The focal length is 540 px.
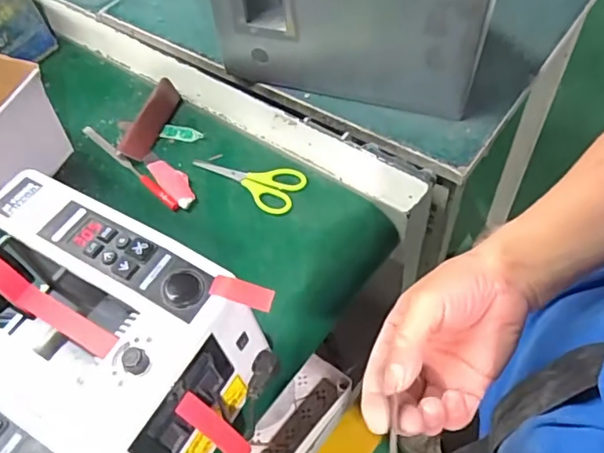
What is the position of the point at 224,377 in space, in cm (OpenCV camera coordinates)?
(-5.6, 11.0, 39.7)

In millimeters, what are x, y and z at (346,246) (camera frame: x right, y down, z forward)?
(43, 19, 528)

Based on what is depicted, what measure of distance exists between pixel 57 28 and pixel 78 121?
192mm

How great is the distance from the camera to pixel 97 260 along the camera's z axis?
0.37 meters

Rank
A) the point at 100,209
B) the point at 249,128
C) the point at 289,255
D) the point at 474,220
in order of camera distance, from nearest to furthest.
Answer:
1. the point at 100,209
2. the point at 289,255
3. the point at 249,128
4. the point at 474,220

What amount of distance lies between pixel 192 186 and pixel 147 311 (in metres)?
0.27

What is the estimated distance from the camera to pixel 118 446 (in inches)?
12.28

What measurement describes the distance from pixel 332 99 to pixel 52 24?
0.42m

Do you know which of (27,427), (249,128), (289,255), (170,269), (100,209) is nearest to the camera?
(27,427)

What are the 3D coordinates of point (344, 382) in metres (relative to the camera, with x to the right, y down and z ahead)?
(0.057, 0.209, 0.727)

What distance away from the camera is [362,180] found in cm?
56.5

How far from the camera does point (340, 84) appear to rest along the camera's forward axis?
65.1cm

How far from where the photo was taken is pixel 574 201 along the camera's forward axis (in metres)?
0.32

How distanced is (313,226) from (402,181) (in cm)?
10.5

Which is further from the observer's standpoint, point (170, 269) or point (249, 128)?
point (249, 128)

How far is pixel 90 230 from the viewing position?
38.3cm

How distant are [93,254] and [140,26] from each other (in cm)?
52.8

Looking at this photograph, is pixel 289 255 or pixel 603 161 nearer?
pixel 603 161

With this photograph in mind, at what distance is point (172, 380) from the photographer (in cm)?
33.2

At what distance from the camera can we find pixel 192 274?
0.36 meters

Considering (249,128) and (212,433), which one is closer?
(212,433)

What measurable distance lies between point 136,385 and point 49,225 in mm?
143

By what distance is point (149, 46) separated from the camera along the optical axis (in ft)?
2.42
